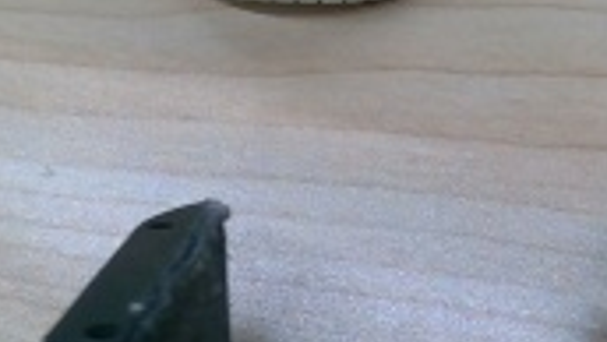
From the surface at <19, 125> to the surface at <354, 26> it is 60 millimeters.
From the look of it, the surface at <527, 195> is 118 millimeters from the camera.
The surface at <354, 26> lies at roughly 140 millimeters from the camera.
The direct distance between the surface at <531, 202> and the surface at <135, 301> works out to 70 millimeters.
From where the picture was taken, the surface at <531, 202> is about 117 millimeters away.
From the viewpoint of this photo, the surface at <213, 68> is 137 millimeters away.
